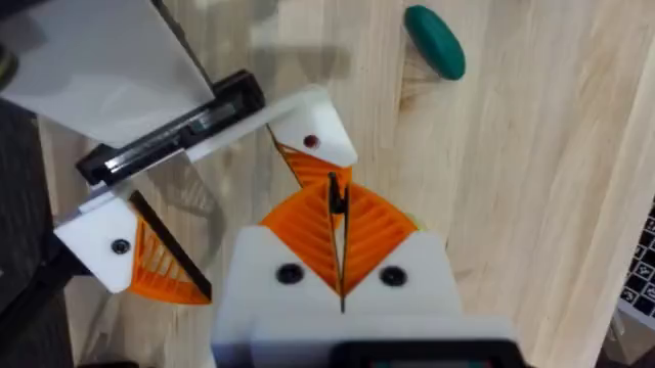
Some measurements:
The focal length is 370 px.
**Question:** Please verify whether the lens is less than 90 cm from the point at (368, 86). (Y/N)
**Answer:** Y

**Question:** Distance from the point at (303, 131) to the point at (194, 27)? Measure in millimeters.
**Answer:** 207

